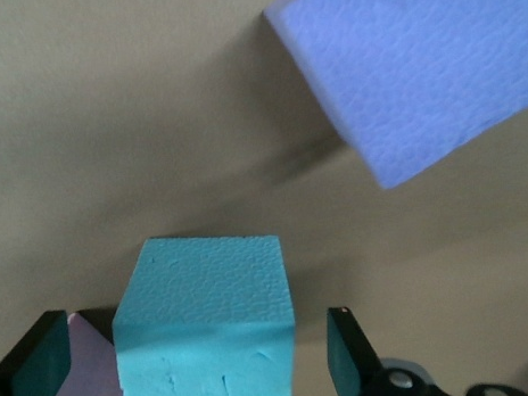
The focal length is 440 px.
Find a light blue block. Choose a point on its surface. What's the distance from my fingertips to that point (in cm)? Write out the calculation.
Where the fingertips would meet: at (198, 314), depth ≈ 16.4 cm
Light blue block: at (204, 322), depth ≈ 13.6 cm
Ahead = object depth − fingertip depth = 13.6 − 16.4 = -2.8 cm
Right of the fingertips ≈ 0.3 cm
Down from the fingertips ≈ -0.7 cm
Distance = √(ahead² + right² + down²) = √((-2.8)² + 0.3² + (-0.7)²) = 2.9 cm
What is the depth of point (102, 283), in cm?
20.1
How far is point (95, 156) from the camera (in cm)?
18.3
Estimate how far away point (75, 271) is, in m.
0.199
